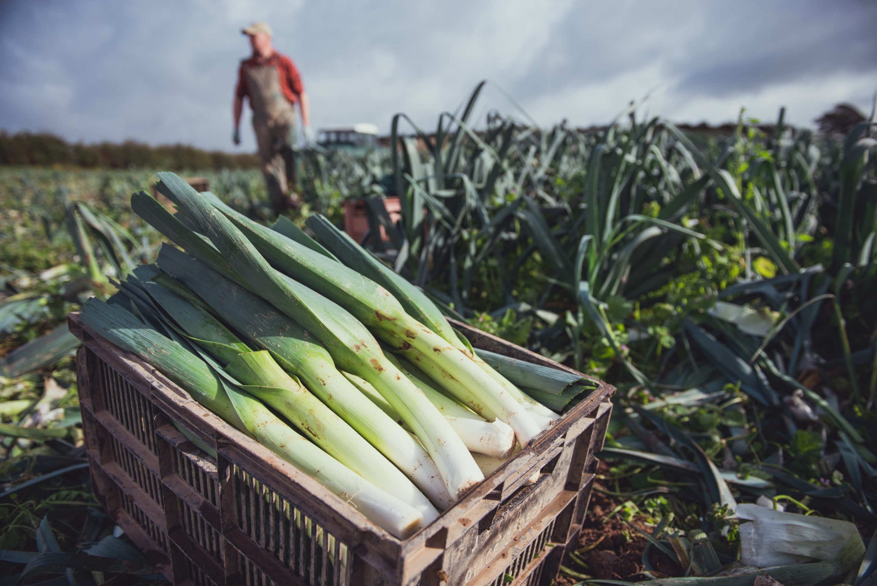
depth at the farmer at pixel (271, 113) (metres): 4.92
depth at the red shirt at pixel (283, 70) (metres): 4.84
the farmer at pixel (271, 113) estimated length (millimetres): 1733
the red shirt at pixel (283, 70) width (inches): 23
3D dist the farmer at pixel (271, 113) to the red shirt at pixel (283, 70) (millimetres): 391
